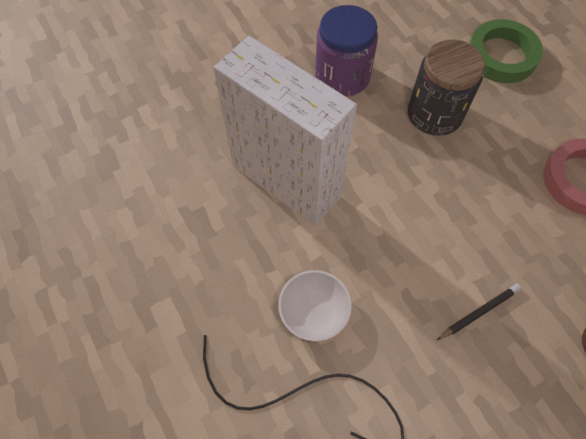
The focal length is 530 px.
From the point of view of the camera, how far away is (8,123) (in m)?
0.81

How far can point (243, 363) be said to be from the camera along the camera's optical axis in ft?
2.14

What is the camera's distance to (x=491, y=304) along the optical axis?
673mm

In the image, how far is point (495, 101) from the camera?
2.697 ft

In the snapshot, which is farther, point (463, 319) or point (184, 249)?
point (184, 249)

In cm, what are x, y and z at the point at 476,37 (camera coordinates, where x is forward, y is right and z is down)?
(84.7, 29.3, -29.0)

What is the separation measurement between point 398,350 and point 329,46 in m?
0.42

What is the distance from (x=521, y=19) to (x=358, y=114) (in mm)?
345

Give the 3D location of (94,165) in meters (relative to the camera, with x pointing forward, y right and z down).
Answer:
(0.775, -0.289, -0.078)

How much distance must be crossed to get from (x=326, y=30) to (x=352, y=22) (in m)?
0.04

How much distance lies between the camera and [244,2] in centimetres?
91.5

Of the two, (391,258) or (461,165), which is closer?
(391,258)

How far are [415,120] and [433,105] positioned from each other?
0.05 metres

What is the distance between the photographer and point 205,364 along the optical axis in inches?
25.51

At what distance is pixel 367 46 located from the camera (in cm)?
74.1

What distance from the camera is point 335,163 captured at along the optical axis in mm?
630

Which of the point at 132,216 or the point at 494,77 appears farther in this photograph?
the point at 494,77
